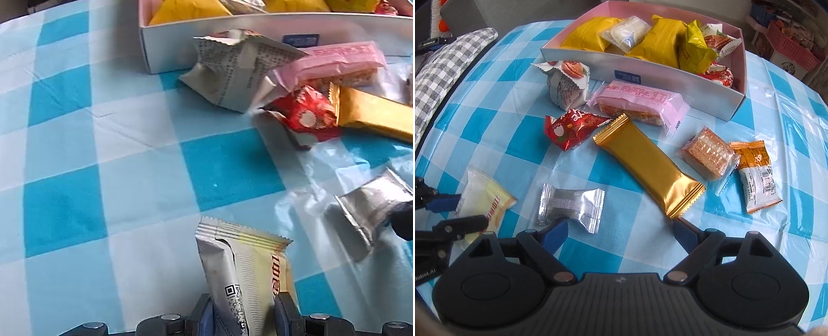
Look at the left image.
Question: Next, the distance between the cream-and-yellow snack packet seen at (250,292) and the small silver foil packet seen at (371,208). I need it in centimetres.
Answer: 10.2 cm

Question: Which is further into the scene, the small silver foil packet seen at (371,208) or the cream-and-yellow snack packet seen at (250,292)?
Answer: the small silver foil packet

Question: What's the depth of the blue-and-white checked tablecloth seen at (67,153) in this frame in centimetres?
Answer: 23.8 cm

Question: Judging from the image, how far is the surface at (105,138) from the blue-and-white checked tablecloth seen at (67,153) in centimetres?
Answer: 2.9 cm

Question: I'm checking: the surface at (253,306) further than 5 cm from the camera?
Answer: yes

